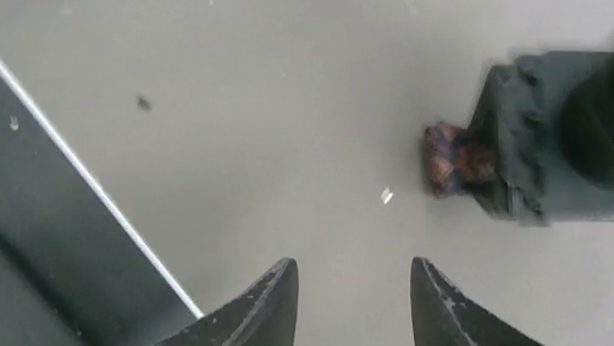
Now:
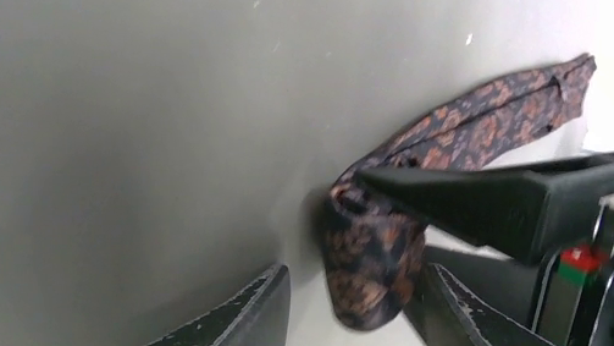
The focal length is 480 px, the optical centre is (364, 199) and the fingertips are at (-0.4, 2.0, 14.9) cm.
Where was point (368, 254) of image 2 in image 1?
[440, 143]
